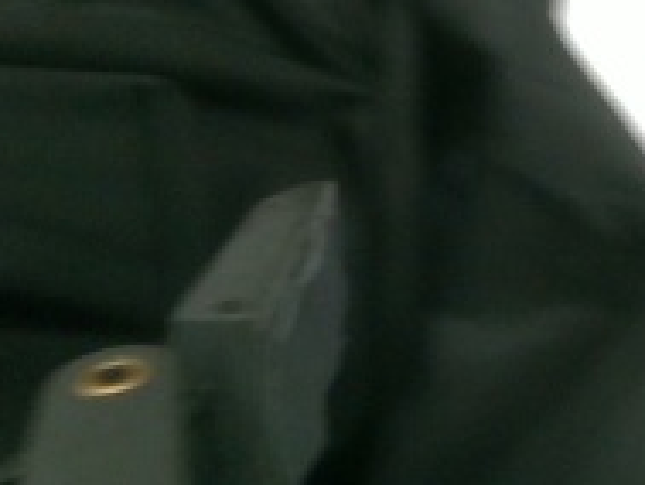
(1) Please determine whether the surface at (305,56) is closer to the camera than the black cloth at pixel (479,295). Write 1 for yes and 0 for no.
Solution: 0
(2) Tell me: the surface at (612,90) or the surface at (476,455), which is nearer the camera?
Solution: surface at (476,455)
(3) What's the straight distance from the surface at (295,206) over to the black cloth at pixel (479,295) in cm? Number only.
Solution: 6.4
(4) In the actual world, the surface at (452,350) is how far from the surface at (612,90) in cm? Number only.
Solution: 12.6
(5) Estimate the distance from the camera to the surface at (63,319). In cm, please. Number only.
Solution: 14.7
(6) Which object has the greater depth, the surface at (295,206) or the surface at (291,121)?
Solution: surface at (291,121)
